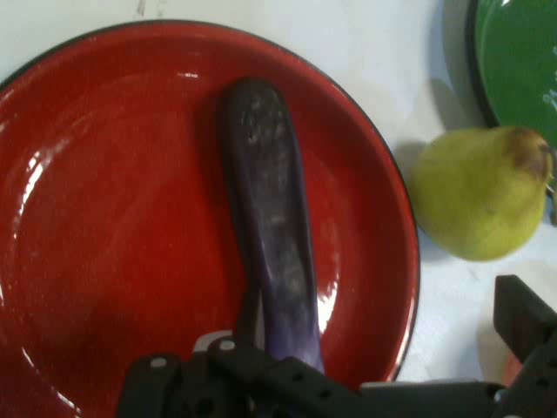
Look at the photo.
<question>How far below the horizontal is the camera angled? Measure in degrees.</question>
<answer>69°</answer>
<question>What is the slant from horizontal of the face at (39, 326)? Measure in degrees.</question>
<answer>1°</answer>
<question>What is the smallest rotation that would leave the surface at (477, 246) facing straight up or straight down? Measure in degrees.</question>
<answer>63°</answer>
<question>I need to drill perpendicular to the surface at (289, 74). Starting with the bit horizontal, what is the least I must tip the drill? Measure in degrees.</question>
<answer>39°</answer>
